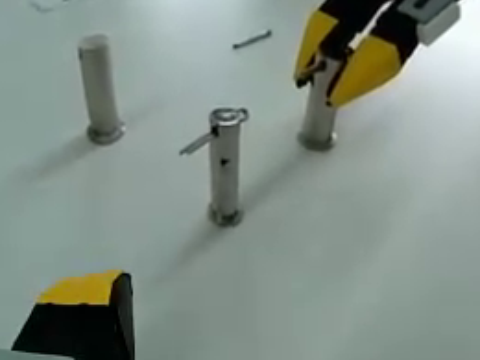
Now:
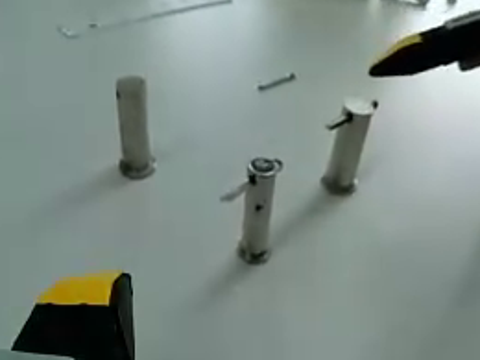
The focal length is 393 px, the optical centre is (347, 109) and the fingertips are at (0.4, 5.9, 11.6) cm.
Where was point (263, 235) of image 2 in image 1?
[232, 193]
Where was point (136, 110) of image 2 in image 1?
[100, 72]
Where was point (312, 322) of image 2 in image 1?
[289, 286]
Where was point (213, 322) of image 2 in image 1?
[188, 286]
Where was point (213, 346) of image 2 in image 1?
[184, 315]
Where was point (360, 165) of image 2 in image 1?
[337, 119]
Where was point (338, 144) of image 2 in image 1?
[312, 100]
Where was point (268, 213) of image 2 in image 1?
[236, 168]
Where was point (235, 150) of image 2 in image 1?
[206, 109]
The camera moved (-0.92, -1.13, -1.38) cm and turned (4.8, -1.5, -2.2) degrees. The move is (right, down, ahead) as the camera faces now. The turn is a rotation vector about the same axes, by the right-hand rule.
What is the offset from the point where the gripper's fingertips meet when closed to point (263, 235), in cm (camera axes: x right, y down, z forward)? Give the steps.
In image 1: (232, 193)
Lens distortion: small
With the camera's turn undone = (232, 193) rotated by (-4.8, 1.5, 2.2) degrees = (237, 223)
Parallax in x = 237 - 263 = -26 px
Pixels from centre = 237 - 347 = -110 px
Depth = (focal length * move right - pixels from centre * move ahead) / parallax = (393 * (-0.92) - (-110) * (-1.38)) / (-26) = (-361.56 - 151.8) / (-26) = -513.36 / (-26) = 19.7 cm
Right of the camera ≈ -4.5 cm
Down from the camera ≈ 6.7 cm
Offset = (right, down, depth) - fingertips = (-4.5, 6.7, 19.7) - (0.4, 5.9, 11.6) = (-4.9, 0.8, 8.1) cm
Between the fingers? no
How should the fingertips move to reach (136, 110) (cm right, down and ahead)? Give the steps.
In image 1: (100, 72)
Lens distortion: too large to triangulate
Depth by eye ≈ 21.0 cm
Right of the camera ≈ -12.5 cm
Down from the camera ≈ 0.1 cm
Offset = (right, down, depth) - fingertips = (-12.5, 0.1, 21.0) - (0.4, 5.9, 11.6) = (-12.9, -5.8, 9.4) cm
Between the fingers? no
